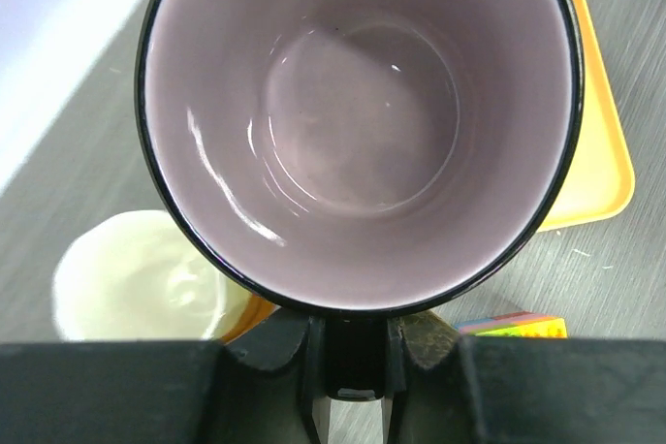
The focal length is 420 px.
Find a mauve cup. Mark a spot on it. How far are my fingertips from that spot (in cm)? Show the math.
Where the fingertips would meet: at (354, 273), depth ≈ 14.9 cm
Mauve cup: at (360, 112), depth ≈ 13.2 cm
Ahead = object depth − fingertip depth = 13.2 − 14.9 = -1.7 cm
Right of the fingertips ≈ 0.2 cm
Down from the fingertips ≈ -5.2 cm
Total distance = √(ahead² + right² + down²) = √((-1.7)² + 0.2² + (-5.2)²) = 5.5 cm
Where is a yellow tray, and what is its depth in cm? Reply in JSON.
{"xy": [599, 181], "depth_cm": 35.6}
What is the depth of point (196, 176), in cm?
10.2
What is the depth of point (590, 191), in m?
0.355
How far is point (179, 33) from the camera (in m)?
0.095
